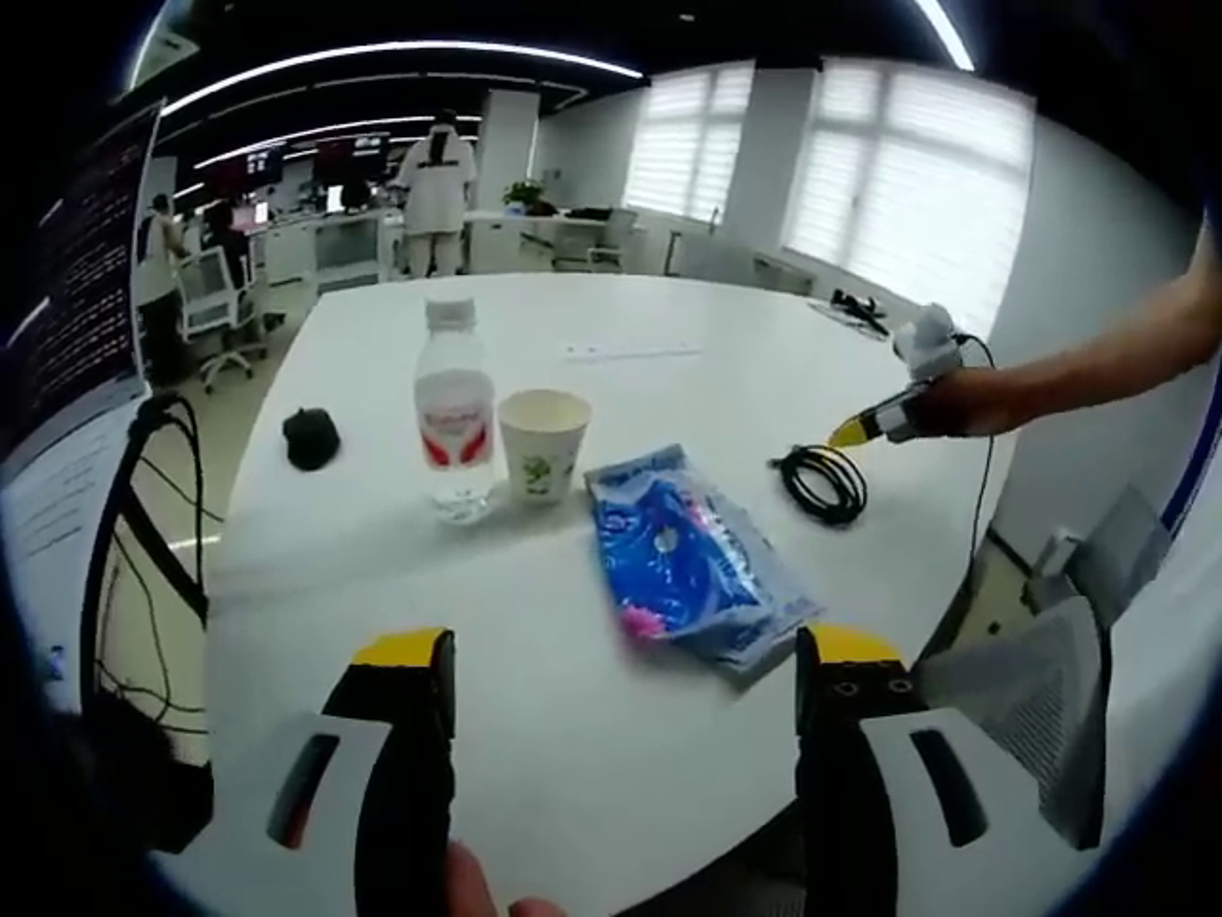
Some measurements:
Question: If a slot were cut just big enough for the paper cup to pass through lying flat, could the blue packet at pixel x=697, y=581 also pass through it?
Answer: no

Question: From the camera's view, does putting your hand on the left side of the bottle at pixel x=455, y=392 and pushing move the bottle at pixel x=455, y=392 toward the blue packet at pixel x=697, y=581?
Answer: yes

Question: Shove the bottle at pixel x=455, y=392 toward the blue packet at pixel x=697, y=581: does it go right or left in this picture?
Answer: right

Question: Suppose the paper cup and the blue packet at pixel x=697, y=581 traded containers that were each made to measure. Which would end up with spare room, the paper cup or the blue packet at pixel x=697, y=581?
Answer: the paper cup

